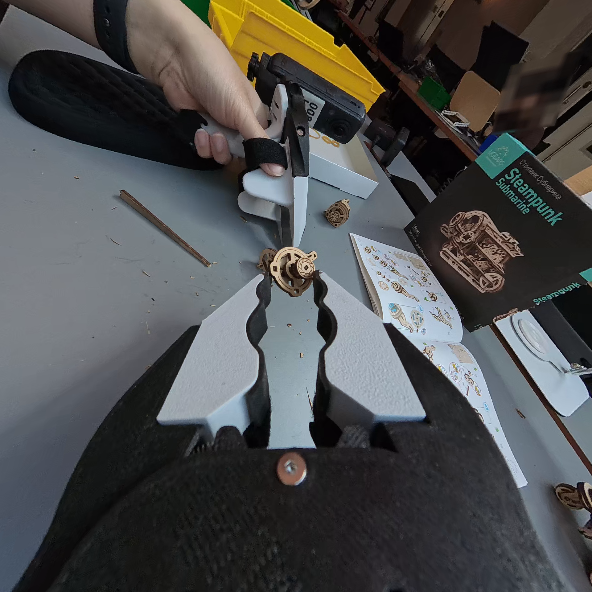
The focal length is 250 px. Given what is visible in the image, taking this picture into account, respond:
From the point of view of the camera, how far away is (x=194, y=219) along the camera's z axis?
23.8cm

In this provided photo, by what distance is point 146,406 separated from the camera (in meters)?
0.07

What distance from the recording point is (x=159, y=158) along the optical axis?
254mm

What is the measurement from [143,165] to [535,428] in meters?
0.54

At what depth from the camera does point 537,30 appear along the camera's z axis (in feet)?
11.10

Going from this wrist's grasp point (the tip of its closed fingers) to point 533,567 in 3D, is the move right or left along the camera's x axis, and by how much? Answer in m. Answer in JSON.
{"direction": "right", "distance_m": 0.041}

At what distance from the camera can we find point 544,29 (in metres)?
3.32

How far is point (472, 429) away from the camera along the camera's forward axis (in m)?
0.06

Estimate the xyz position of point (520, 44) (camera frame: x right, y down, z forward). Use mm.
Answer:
(1194, -1339, 1321)

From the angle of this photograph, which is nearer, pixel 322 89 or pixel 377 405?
pixel 377 405

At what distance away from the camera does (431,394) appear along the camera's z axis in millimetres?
69

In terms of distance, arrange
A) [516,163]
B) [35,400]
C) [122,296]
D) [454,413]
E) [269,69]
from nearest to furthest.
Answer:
[454,413] < [35,400] < [122,296] < [269,69] < [516,163]

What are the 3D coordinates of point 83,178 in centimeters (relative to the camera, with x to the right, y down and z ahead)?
(-17.8, -9.9, 20.8)

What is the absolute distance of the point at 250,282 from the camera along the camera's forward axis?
0.393 ft

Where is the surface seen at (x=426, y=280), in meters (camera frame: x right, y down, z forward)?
(0.190, -0.023, 0.360)

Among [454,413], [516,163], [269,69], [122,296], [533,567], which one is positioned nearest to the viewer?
[533,567]

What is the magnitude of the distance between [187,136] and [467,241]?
1.234 ft

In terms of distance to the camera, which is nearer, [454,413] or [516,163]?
[454,413]

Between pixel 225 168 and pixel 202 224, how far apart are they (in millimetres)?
105

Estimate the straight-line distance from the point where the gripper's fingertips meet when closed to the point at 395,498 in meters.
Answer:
0.12

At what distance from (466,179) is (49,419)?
1.584ft

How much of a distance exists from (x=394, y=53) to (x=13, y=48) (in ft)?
8.40

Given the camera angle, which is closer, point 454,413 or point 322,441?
point 454,413

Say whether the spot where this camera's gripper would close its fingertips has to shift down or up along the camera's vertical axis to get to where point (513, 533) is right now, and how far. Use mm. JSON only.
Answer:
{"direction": "down", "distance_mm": 56}

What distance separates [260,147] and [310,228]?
0.12 metres

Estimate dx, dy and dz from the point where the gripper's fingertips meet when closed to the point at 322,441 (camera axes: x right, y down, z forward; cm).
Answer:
(2.1, 12.0, 2.8)

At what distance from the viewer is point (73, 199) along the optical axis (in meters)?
0.19
